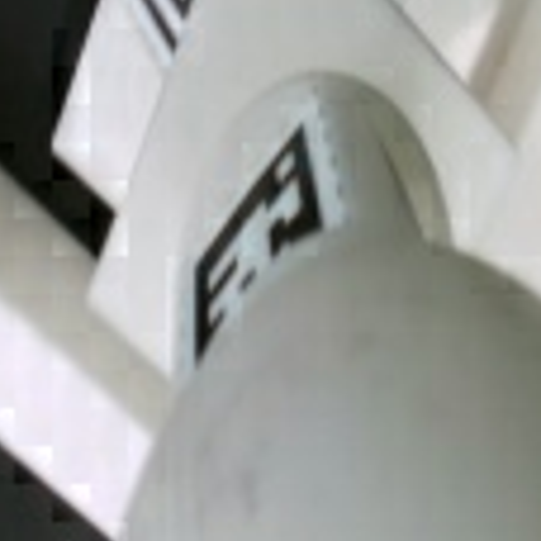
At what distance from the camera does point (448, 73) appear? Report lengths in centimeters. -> Depth: 12.6 centimeters.
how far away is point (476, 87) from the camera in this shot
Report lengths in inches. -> Maybe 6.9 inches.
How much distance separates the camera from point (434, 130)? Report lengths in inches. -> It's about 5.0 inches away.
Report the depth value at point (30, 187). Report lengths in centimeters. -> It's about 19.7 centimeters away.
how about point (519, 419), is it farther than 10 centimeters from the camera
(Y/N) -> N.
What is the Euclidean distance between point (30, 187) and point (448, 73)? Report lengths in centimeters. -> I get 11.7 centimeters.
